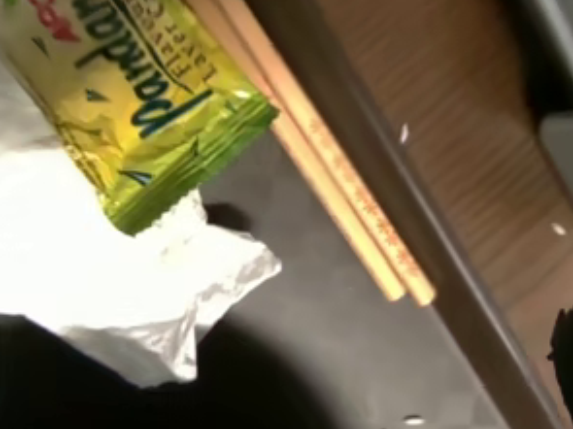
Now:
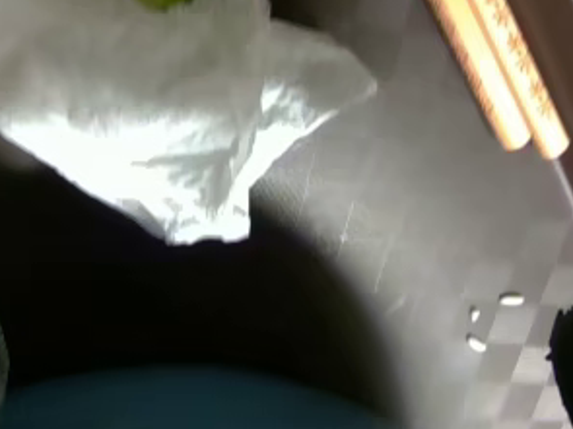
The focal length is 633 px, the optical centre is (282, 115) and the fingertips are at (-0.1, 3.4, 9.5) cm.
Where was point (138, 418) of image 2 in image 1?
out of view
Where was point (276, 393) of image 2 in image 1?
out of view
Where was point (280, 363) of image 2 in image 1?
out of view
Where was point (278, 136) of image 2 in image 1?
[217, 304]
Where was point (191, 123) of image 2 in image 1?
[154, 301]
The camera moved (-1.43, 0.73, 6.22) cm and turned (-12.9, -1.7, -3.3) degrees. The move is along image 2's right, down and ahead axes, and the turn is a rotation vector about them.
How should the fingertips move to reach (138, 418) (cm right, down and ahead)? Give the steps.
In image 1: out of view, so can't triangulate
Depth by eye ~ 11.7 cm
Right of the camera = (x - centre x) * depth / focal length = (138 - 282) * 11.7 / 633 = -2.7 cm
Down from the camera = (y - centre y) * depth / focal length = (418 - 115) * 11.7 / 633 = 5.6 cm
From the fingertips = (right, down, depth) - fingertips = (-2.7, 5.6, 11.7) - (-0.1, 3.4, 9.5) = (-2.6, 2.2, 2.2) cm
If I closed now, would that point be between the fingertips? no
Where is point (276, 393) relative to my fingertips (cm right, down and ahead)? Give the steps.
In image 1: out of view, so can't triangulate
Depth by eye ~ 13.5 cm
Right of the camera = (x - centre x) * depth / focal length = (276 - 282) * 13.5 / 633 = -0.1 cm
Down from the camera = (y - centre y) * depth / focal length = (393 - 115) * 13.5 / 633 = 5.9 cm
From the fingertips = (right, down, depth) - fingertips = (-0.1, 5.9, 13.5) - (-0.1, 3.4, 9.5) = (0.0, 2.5, 4.0) cm
If I closed now, would that point be between the fingertips? no
